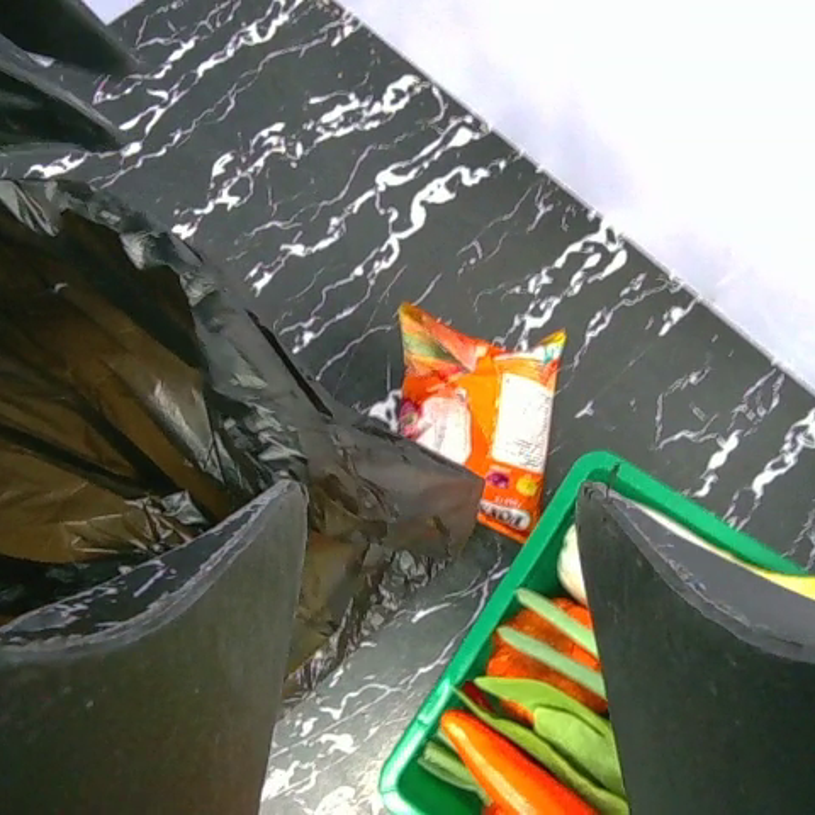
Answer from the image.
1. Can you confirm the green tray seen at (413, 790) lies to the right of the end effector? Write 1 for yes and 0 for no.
0
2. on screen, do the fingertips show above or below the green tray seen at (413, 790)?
above
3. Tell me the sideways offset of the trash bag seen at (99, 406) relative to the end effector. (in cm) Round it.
19 centimetres to the left
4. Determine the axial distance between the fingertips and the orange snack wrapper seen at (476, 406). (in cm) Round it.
21 centimetres
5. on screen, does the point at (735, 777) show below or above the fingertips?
below
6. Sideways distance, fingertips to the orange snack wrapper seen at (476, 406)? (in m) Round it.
0.02 metres to the right
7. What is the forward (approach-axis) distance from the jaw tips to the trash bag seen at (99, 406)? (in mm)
160 millimetres
